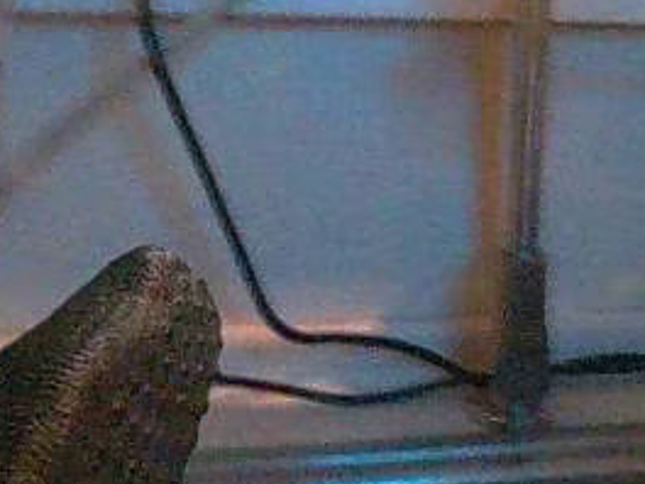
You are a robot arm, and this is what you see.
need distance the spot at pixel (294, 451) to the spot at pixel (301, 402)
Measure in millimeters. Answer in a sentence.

Measured point to point, the spot at pixel (294, 451) and the spot at pixel (301, 402) are 44 mm apart.

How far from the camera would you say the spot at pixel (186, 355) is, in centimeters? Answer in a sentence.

Looking through the camera, the spot at pixel (186, 355) is about 9.7 cm away.

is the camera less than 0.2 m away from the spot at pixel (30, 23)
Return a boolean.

false

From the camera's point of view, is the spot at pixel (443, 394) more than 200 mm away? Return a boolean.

true

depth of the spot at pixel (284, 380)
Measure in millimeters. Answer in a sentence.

The z-distance from the camera to the spot at pixel (284, 380) is 511 mm.

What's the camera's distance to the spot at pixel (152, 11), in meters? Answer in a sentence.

The spot at pixel (152, 11) lies at roughly 0.454 m from the camera.

